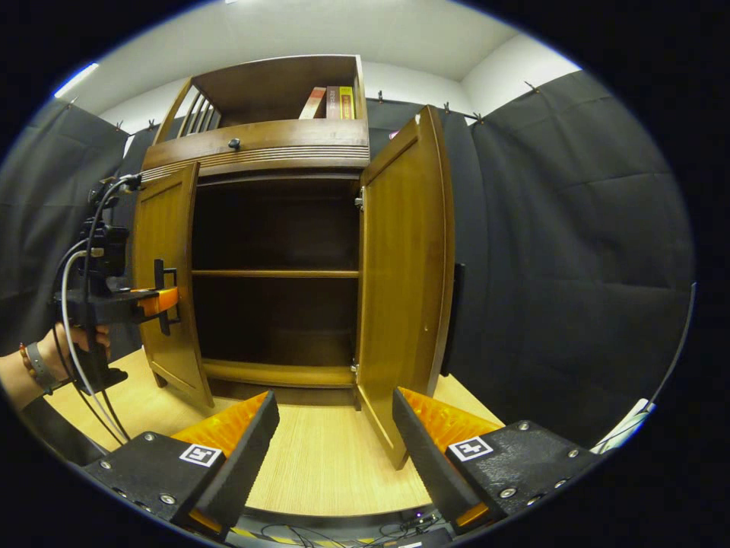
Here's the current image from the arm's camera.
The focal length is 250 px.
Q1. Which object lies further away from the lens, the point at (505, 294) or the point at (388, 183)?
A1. Of the point at (505, 294) and the point at (388, 183), the more remote from the camera is the point at (505, 294).

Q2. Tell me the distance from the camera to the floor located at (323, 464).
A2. From the viewpoint of this photo, the floor located at (323, 464) is 32.7 cm away.

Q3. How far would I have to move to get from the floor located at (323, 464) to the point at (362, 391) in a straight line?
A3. Measured in 3D, the distance from the floor located at (323, 464) to the point at (362, 391) is 19.9 cm.

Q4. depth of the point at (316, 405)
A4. The depth of the point at (316, 405) is 55.4 cm.

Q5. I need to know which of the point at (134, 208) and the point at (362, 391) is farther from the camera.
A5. Out of the point at (134, 208) and the point at (362, 391), the one further from the camera is the point at (134, 208).

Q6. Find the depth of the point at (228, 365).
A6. The camera's distance to the point at (228, 365) comes out to 55.0 cm.

